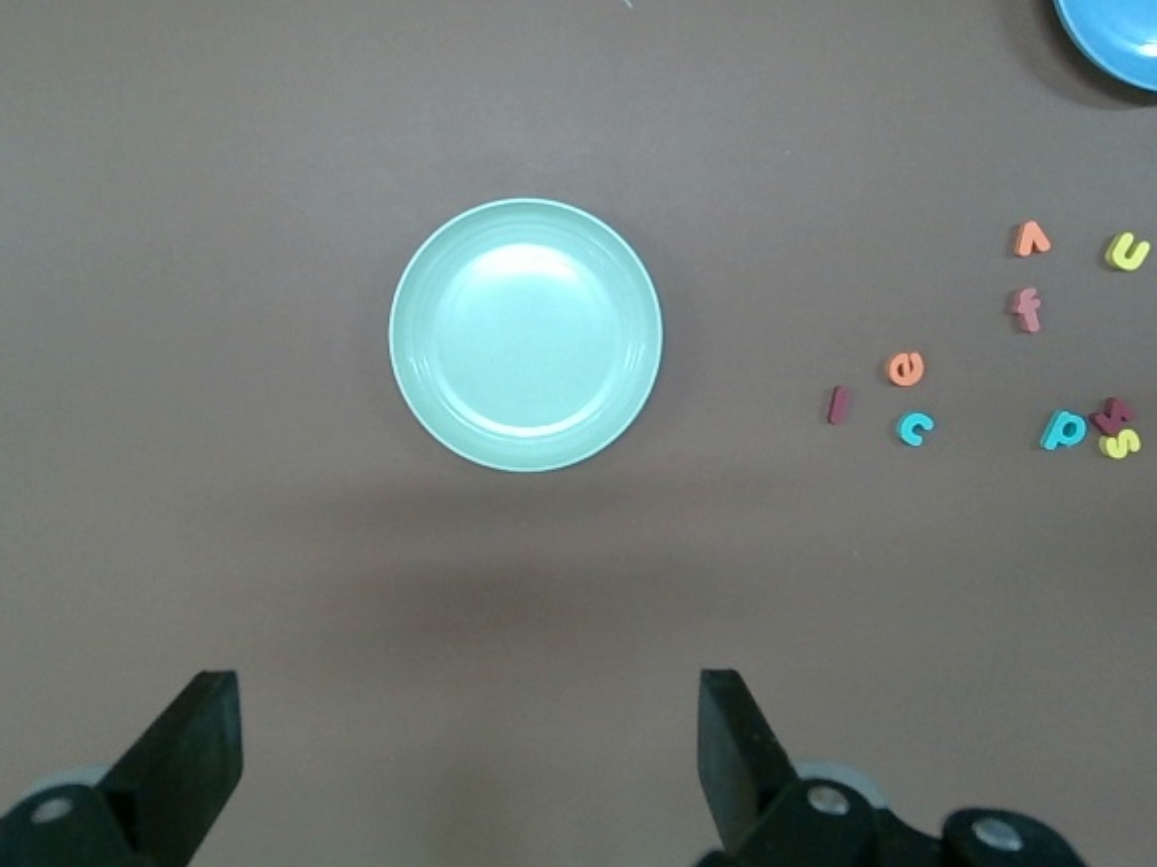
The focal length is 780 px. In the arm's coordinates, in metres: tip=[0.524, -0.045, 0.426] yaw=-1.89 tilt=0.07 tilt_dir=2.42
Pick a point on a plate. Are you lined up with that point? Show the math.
Plate: at (525, 320)
Where the gripper would land: (521, 393)
Offset right in the picture: about 0.004 m
Offset up in the picture: about 0.054 m
Picture right, in the arm's axes = (cos(yaw), sin(yaw)) = (cos(-1.89), sin(-1.89)) = (-0.314, -0.949)
Picture up, in the arm's axes = (-sin(yaw), cos(yaw)) = (0.949, -0.314)
Move = offset right * picture right + offset up * picture up = 0.004 * (-0.314, -0.949) + 0.054 * (0.949, -0.314) = (0.050, -0.021) m
Target = tip + move = (0.524, -0.045) + (0.050, -0.021) = (0.574, -0.066) m
Distance to move = sqrt(0.050^2 + (-0.021)^2) = 0.054 m
Lined up (within 0.02 m)? 0.054 >= 0.02, so no
